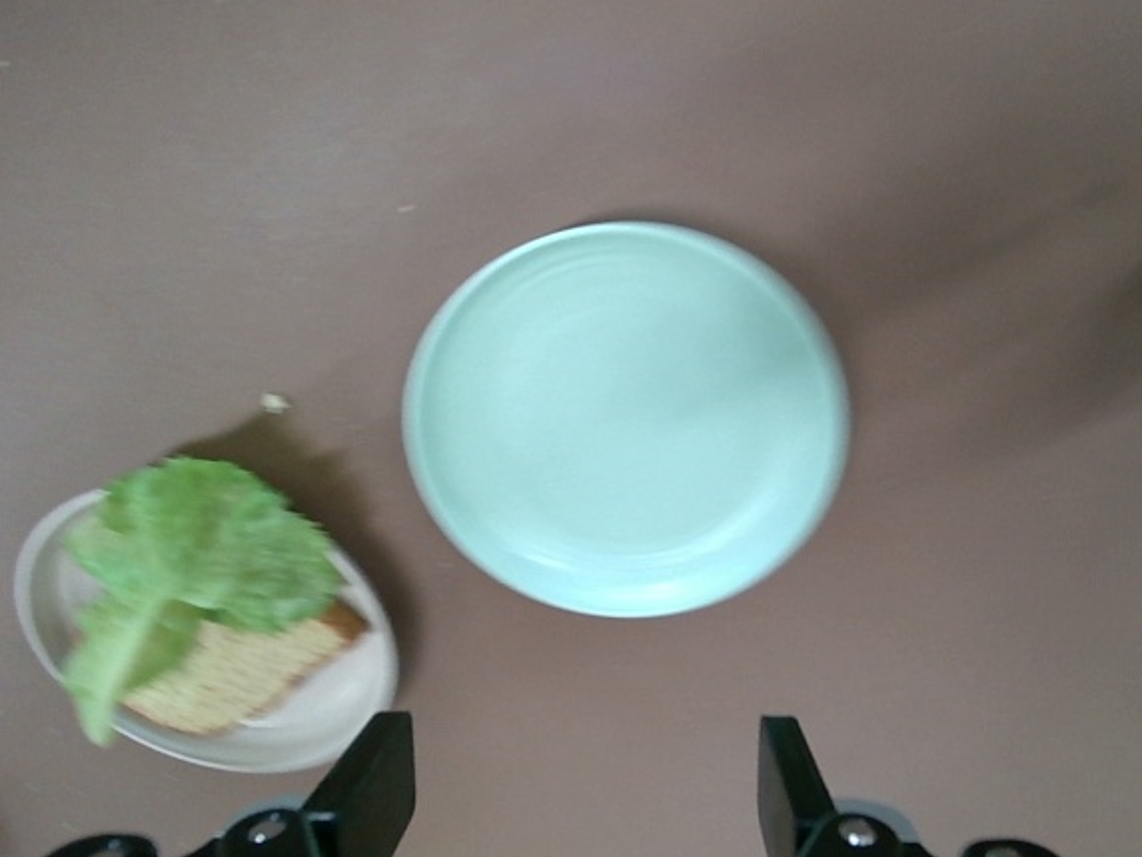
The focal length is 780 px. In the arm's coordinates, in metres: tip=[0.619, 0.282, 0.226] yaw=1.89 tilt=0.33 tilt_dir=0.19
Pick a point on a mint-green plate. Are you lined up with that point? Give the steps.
Mint-green plate: pixel (627, 418)
Where the gripper would land: (635, 388)
Gap right in the image ≈ -0.003 m
Gap up in the image ≈ -0.016 m
Image right, in the arm's axes = (cos(yaw), sin(yaw)) = (cos(1.89), sin(1.89)) = (-0.314, 0.949)
Image up, in the arm's axes = (-sin(yaw), cos(yaw)) = (-0.949, -0.314)
Move = gap right · image right + gap up · image up = -0.003 · (-0.314, 0.949) + (-0.016) · (-0.949, -0.314) = (0.016, 0.002) m
Target = tip + move = (0.619, 0.282) + (0.016, 0.002) = (0.635, 0.284) m
Length of the move = √(0.016² + 0.002²) = 0.016 m
Lined up (within 0.02 m)? 0.016 < 0.02, so yes
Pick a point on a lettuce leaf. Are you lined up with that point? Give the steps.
Lettuce leaf: pixel (188, 542)
Where the gripper would land: (635, 388)
Gap right in the image ≈ -0.210 m
Gap up in the image ≈ -0.063 m
Image right, in the arm's axes = (cos(yaw), sin(yaw)) = (cos(1.89), sin(1.89)) = (-0.314, 0.949)
Image up, in the arm's axes = (-sin(yaw), cos(yaw)) = (-0.949, -0.314)
Move = gap right · image right + gap up · image up = -0.210 · (-0.314, 0.949) + (-0.063) · (-0.949, -0.314) = (0.126, -0.180) m
Target = tip + move = (0.619, 0.282) + (0.126, -0.180) = (0.745, 0.102) m
Length of the move = √(0.126² + (-0.180)²) = 0.220 m
Lined up (within 0.02 m)? 0.220 ≥ 0.02, so no
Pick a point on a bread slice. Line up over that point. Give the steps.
Bread slice: pixel (236, 674)
Where the gripper would land: (635, 388)
Gap right in the image ≈ -0.228 m
Gap up in the image ≈ -0.166 m
Image right, in the arm's axes = (cos(yaw), sin(yaw)) = (cos(1.89), sin(1.89)) = (-0.314, 0.949)
Image up, in the arm's axes = (-sin(yaw), cos(yaw)) = (-0.949, -0.314)
Move = gap right · image right + gap up · image up = -0.228 · (-0.314, 0.949) + (-0.166) · (-0.949, -0.314) = (0.229, -0.164) m
Target = tip + move = (0.619, 0.282) + (0.229, -0.164) = (0.848, 0.118) m
Length of the move = √(0.229² + (-0.164)²) = 0.282 m
Already lined up (within 0.02 m)? 0.282 ≥ 0.02, so no
